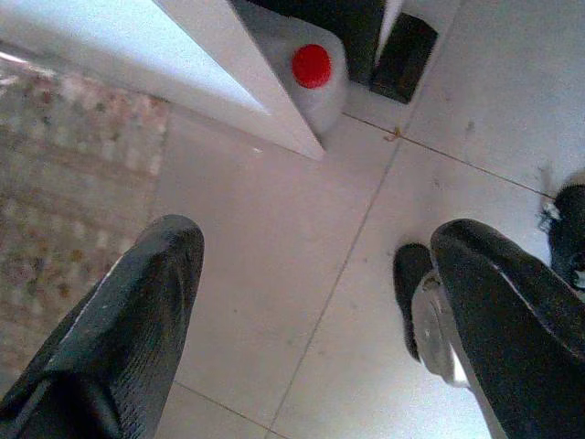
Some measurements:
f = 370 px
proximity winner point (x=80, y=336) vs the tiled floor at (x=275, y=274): point (x=80, y=336)
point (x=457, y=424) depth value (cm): 63.3
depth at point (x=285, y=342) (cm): 67.3
